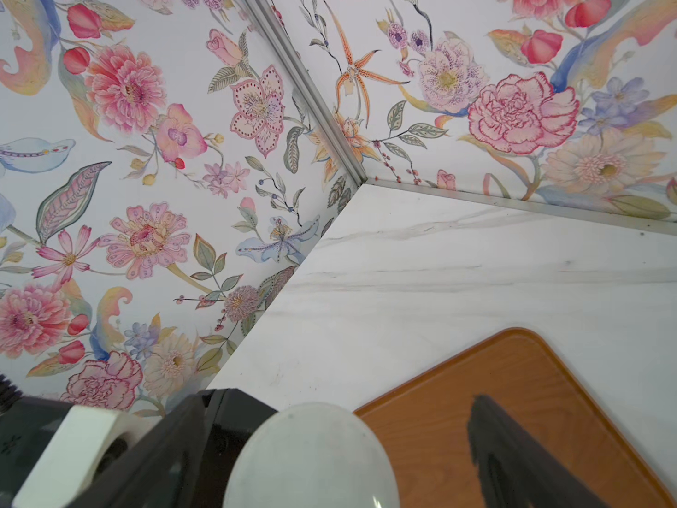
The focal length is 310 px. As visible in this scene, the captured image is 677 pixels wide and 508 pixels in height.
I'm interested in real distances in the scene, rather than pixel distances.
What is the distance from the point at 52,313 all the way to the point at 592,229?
908 millimetres

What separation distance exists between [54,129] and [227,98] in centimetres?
30.1

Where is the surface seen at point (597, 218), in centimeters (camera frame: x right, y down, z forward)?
(39.8, -5.2, 47.6)

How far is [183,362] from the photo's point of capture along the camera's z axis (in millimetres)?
734

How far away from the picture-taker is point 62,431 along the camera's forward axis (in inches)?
4.19

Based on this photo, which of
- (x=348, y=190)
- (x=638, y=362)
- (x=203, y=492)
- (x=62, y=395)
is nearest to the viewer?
(x=203, y=492)

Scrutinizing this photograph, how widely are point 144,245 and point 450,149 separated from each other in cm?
63.5

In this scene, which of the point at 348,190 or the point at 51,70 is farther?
the point at 348,190

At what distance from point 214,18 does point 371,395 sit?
2.351ft

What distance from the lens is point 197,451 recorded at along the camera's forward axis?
0.095 m

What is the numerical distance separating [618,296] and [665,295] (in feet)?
0.138

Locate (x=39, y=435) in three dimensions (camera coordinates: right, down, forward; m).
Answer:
(-0.101, 0.057, 0.106)

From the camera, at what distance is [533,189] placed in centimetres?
53.7

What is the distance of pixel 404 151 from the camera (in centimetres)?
69.6

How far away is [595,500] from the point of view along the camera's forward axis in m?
0.061

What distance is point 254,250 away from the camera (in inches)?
30.65

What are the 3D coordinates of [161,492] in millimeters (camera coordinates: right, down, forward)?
(-46, 58, 83)

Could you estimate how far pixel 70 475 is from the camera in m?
0.100

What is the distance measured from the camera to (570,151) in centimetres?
44.6

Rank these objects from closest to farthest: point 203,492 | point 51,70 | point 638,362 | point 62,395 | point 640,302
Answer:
point 203,492, point 638,362, point 640,302, point 51,70, point 62,395

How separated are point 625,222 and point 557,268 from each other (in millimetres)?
115

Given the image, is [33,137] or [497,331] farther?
[33,137]
